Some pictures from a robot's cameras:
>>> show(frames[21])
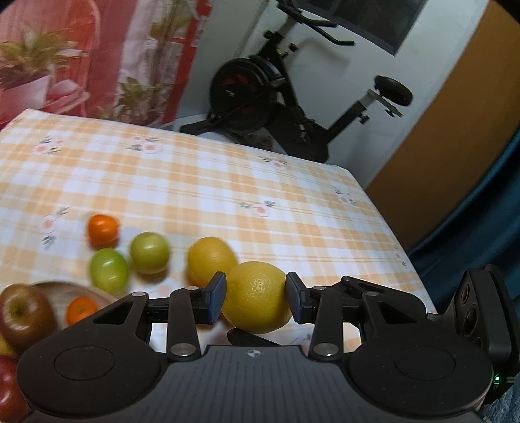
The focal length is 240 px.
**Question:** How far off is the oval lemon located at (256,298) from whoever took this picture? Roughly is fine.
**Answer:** 146 millimetres

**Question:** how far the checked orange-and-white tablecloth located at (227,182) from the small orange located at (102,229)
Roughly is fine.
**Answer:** 230 millimetres

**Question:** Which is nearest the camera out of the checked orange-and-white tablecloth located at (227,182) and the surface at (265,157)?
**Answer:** the checked orange-and-white tablecloth located at (227,182)

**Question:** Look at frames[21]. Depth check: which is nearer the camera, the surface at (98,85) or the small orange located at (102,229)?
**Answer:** the small orange located at (102,229)

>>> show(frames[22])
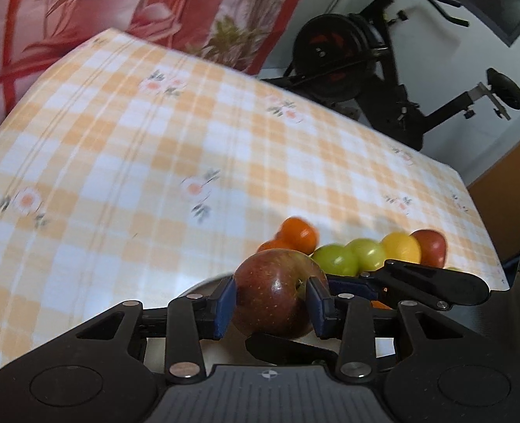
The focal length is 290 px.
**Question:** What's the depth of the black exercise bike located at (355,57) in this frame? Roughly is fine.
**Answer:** 1170 millimetres

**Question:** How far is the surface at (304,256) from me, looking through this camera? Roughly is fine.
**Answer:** 168 millimetres

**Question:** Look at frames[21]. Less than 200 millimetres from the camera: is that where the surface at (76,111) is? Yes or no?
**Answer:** no

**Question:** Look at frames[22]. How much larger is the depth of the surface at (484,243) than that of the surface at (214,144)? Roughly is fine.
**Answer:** 174 millimetres

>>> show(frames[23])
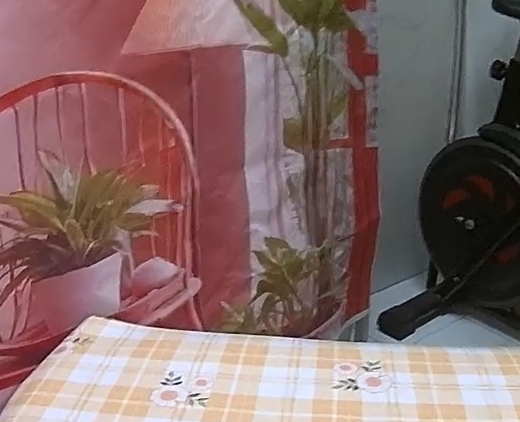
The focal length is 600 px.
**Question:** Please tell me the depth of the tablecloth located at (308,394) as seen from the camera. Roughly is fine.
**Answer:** 582 millimetres

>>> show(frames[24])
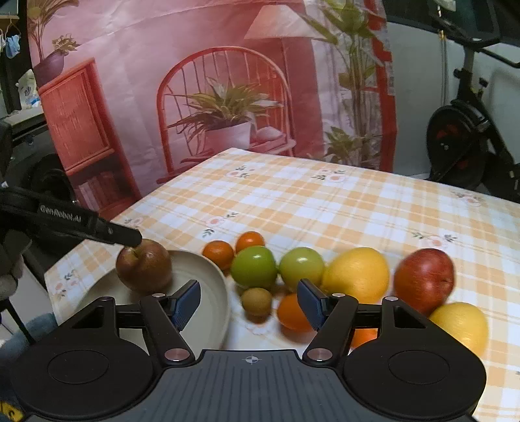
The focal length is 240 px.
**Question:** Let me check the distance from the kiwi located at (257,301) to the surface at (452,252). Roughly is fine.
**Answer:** 246 millimetres

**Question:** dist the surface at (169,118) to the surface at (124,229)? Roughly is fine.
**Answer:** 525 millimetres

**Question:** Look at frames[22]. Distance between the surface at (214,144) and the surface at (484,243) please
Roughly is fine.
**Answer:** 602 millimetres

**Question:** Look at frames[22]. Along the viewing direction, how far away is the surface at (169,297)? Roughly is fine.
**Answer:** 216 millimetres

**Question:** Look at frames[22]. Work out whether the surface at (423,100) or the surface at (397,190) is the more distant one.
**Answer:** the surface at (423,100)

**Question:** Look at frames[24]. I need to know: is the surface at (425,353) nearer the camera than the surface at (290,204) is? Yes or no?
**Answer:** yes

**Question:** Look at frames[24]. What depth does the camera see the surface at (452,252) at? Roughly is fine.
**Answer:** 218 millimetres

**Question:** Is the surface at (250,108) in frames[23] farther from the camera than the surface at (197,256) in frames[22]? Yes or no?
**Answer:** yes

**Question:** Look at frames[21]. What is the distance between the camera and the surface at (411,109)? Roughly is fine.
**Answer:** 1036 millimetres

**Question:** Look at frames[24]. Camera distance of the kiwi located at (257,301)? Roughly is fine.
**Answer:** 213 millimetres

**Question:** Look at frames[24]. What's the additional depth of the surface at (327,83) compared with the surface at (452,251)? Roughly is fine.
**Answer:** 466 millimetres

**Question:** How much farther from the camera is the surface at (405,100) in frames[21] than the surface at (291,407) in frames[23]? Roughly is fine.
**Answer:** 250 millimetres

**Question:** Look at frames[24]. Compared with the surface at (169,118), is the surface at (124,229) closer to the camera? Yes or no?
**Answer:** yes

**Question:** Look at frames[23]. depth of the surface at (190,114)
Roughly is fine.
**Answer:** 847 millimetres

